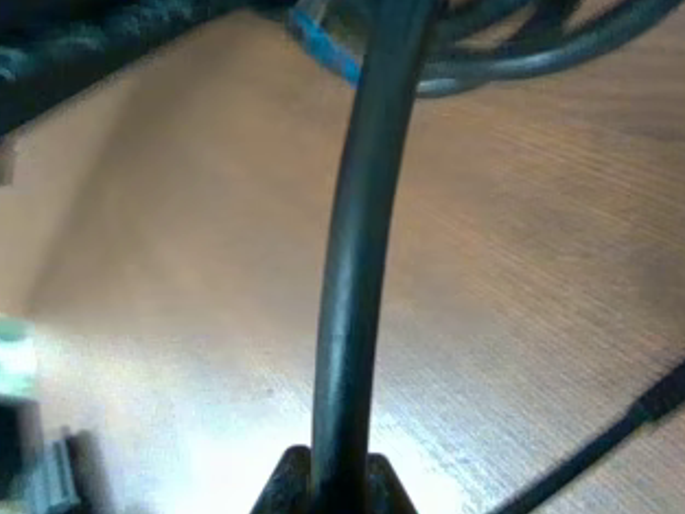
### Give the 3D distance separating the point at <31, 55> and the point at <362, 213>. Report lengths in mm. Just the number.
76

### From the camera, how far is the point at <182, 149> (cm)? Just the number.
58.9

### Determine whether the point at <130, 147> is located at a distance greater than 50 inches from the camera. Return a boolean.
false

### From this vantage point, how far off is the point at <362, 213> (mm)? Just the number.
76

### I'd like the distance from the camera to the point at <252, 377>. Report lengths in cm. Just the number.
37.1

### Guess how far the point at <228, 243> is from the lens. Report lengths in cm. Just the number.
45.3

